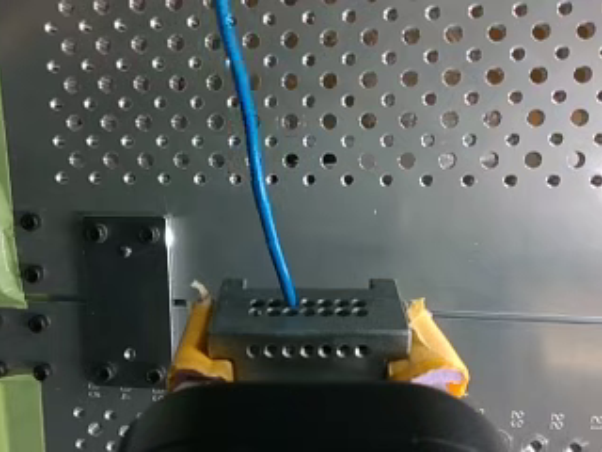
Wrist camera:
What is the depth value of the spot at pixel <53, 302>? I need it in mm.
330 millimetres.

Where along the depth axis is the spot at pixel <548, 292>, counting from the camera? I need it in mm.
287 millimetres.

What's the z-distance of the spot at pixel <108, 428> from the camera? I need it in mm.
336 millimetres.

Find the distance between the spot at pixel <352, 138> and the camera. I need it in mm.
294 millimetres.

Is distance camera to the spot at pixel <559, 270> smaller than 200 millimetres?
No.

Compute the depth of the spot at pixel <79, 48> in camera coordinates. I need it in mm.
306 millimetres.

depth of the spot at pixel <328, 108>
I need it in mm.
291 millimetres.

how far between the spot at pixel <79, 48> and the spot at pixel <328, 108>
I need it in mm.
137 millimetres.

